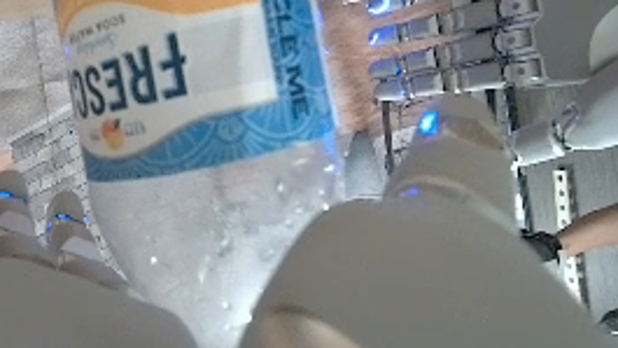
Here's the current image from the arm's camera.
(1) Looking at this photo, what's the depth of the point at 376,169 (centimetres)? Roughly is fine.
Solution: 96 centimetres.
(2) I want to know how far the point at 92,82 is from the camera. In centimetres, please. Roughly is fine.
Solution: 11 centimetres.
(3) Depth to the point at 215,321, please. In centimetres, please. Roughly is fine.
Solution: 12 centimetres.
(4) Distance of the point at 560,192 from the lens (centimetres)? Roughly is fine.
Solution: 220 centimetres.
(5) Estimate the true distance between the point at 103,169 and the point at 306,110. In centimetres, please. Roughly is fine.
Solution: 5 centimetres.
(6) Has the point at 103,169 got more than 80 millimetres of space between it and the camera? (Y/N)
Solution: Y.
